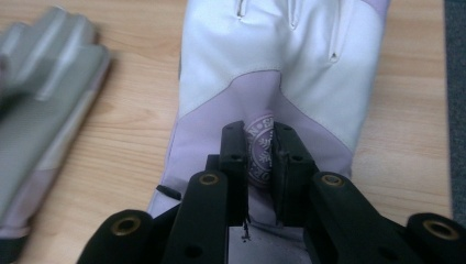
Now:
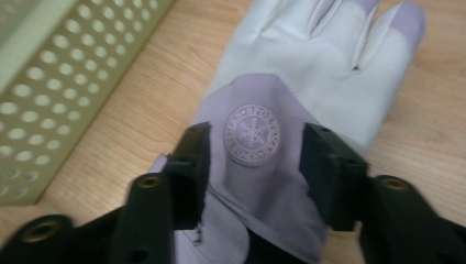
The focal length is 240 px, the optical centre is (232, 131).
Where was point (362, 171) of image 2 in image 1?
on the gripper
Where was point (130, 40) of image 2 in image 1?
out of view
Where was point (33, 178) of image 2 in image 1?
out of view
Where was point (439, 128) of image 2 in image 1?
[149, 106]
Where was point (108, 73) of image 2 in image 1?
out of view
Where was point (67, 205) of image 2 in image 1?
out of view
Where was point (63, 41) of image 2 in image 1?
out of view
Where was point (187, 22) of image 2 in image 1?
out of view
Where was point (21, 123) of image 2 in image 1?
out of view
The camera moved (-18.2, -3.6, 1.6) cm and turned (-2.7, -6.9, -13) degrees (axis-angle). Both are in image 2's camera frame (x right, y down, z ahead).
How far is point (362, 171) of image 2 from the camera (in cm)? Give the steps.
In image 1: it moves with the camera, so can't triangulate
Depth by eye ≈ 6.8 cm
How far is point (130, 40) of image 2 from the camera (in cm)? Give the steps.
In image 1: out of view, so can't triangulate
Depth by eye ≈ 23.4 cm
